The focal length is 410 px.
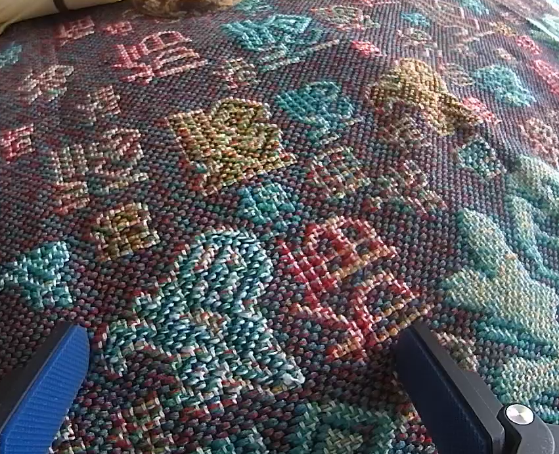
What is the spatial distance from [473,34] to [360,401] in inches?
10.43

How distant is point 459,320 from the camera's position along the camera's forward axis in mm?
121

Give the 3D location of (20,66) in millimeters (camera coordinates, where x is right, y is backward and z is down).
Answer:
(-155, -195, -97)

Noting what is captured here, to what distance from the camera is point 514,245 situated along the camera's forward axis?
0.139 m

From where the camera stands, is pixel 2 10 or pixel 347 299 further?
pixel 2 10

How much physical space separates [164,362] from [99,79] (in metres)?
0.152

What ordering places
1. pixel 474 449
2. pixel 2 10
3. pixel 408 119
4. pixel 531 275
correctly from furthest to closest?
pixel 2 10
pixel 408 119
pixel 531 275
pixel 474 449

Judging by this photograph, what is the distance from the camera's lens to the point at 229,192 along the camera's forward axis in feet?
0.480

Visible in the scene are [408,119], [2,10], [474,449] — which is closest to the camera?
[474,449]

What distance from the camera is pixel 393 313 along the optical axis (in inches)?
4.83

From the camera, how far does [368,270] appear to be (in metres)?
0.132

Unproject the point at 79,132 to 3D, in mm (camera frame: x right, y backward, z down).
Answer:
(-90, -165, -43)

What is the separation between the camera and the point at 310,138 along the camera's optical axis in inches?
6.54

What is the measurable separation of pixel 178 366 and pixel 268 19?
0.210m

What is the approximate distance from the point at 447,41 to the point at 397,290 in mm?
195

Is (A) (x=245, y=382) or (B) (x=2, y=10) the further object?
(B) (x=2, y=10)

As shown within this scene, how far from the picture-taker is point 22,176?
5.83 inches

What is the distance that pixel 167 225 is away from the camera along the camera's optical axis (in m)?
0.137

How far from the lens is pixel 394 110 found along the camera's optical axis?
6.97 inches

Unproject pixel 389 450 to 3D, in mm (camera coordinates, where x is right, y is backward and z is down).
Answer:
(32, -97, 61)

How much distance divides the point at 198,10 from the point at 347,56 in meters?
0.105

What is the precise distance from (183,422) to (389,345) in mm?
64
